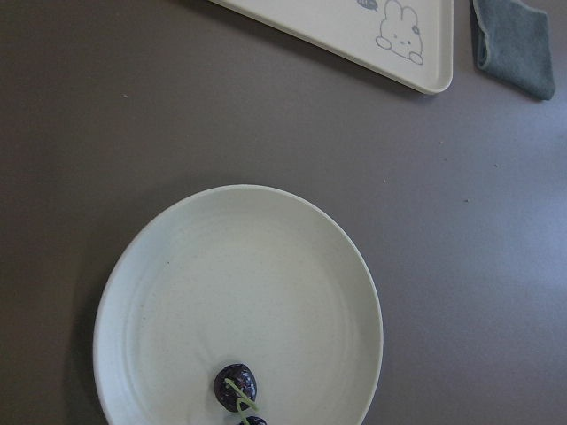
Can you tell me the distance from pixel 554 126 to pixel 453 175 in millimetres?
198

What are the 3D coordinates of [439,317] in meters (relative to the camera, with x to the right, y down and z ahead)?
(0.141, 0.093, 0.373)

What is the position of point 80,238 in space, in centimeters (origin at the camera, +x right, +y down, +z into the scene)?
(-13.0, 1.5, 26.3)

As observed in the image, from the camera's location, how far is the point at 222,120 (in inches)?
12.55

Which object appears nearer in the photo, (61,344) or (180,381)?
(61,344)

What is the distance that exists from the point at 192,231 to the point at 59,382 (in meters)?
0.12

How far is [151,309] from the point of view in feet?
0.88

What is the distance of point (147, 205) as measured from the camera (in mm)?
284

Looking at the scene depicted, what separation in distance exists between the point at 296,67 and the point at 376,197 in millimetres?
133

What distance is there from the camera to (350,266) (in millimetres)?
320

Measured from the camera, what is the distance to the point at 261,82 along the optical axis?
34.0 centimetres

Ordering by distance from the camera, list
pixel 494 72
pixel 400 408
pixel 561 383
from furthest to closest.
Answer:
pixel 494 72
pixel 561 383
pixel 400 408

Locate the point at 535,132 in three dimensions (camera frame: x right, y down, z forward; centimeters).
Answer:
(29.7, -9.8, 48.5)

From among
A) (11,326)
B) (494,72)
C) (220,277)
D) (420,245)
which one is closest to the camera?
(11,326)

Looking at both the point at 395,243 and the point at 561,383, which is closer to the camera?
the point at 395,243

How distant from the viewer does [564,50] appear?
55.0 cm

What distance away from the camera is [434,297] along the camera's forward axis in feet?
1.23

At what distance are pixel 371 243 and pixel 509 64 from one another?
0.29 m

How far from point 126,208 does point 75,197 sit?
31mm

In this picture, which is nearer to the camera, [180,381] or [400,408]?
[180,381]

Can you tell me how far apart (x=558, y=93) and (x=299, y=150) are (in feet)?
1.29

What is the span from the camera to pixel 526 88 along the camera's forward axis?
48.5cm

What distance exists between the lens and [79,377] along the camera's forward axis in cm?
24.9
